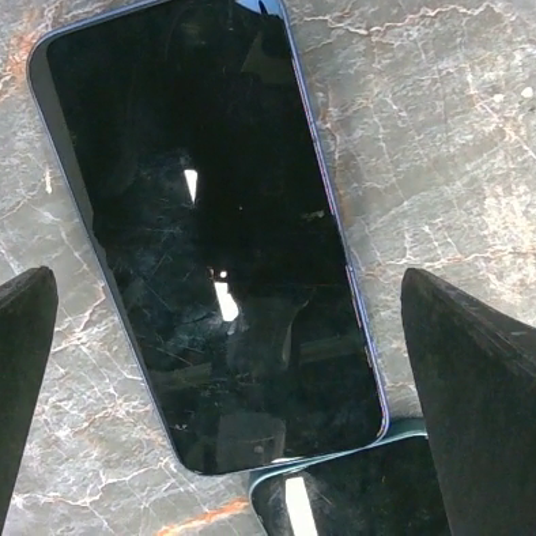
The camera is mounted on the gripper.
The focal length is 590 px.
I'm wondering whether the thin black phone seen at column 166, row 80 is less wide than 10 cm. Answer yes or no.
yes

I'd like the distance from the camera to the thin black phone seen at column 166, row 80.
approx. 15.7 cm

